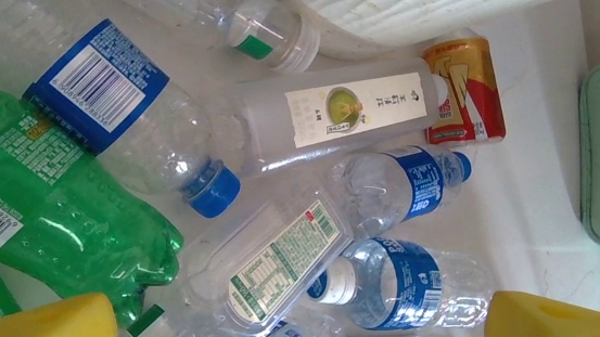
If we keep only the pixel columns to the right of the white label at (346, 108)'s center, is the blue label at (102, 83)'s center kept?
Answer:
no
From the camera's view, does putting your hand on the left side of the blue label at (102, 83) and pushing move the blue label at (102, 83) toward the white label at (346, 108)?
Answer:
yes
